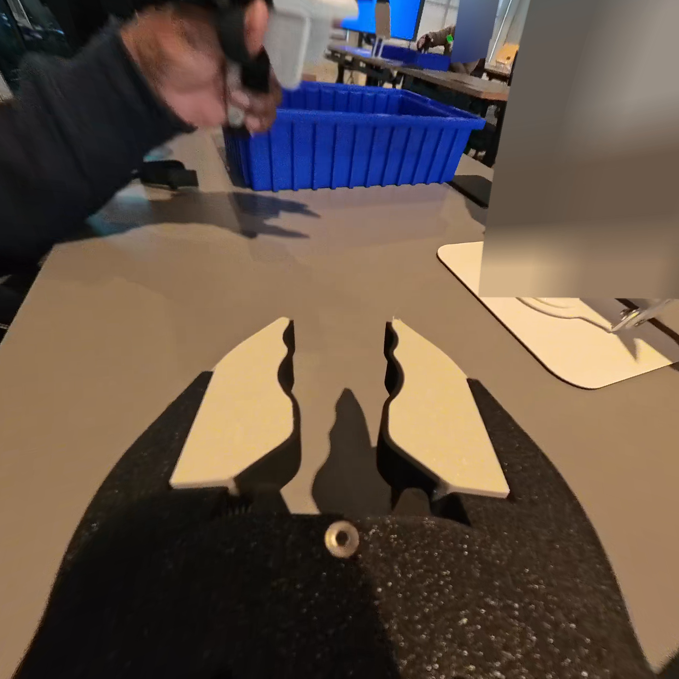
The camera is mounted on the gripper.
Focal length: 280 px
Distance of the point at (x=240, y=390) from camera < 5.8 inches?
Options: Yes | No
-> Yes
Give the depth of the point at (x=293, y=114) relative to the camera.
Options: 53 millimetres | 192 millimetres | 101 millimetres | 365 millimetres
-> 365 millimetres
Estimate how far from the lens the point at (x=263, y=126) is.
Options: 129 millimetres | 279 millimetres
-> 279 millimetres
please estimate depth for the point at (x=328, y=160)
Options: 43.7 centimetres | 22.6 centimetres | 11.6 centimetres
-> 43.7 centimetres
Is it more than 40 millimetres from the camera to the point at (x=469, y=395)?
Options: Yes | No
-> Yes
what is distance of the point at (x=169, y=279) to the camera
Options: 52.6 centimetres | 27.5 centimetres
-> 27.5 centimetres
